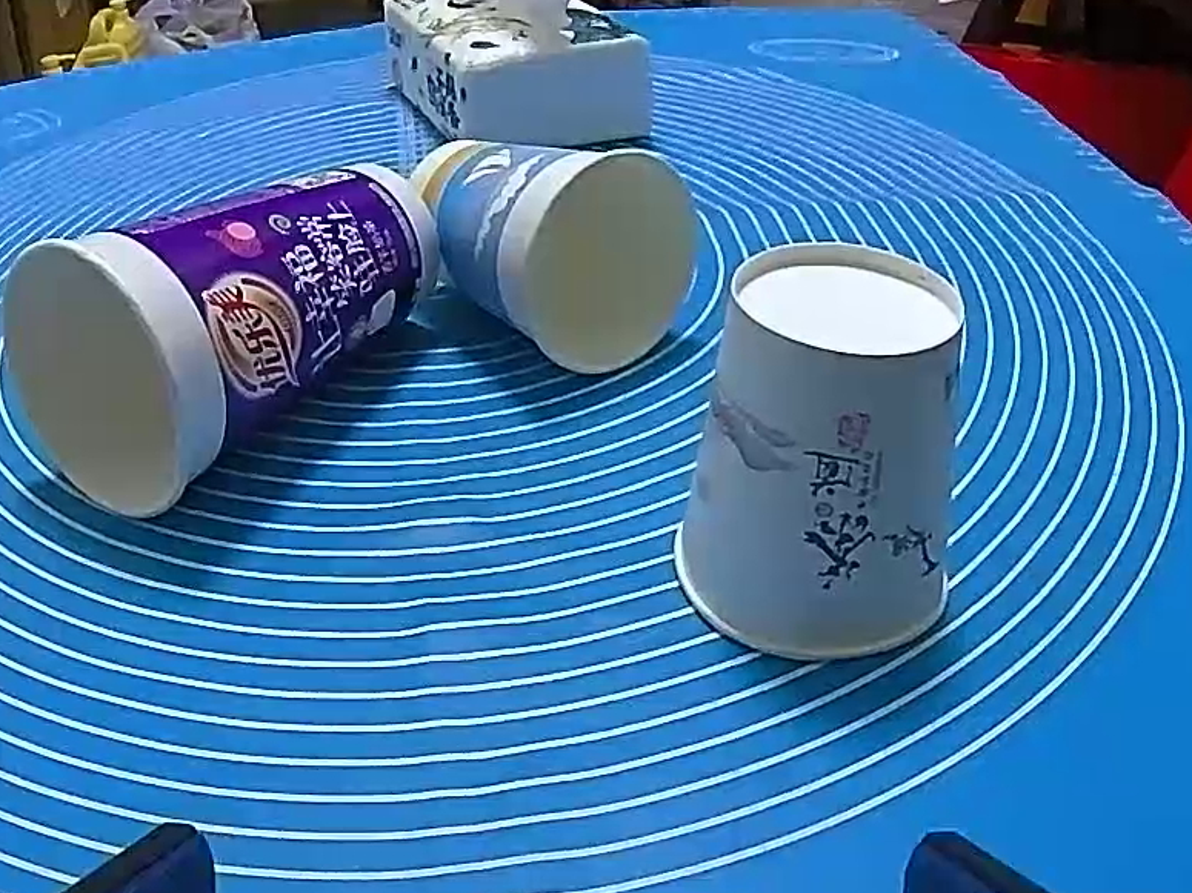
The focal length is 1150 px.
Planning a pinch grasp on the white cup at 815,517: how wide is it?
56mm

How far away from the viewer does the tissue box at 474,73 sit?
457mm

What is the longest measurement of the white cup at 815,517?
96mm

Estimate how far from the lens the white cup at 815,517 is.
244mm

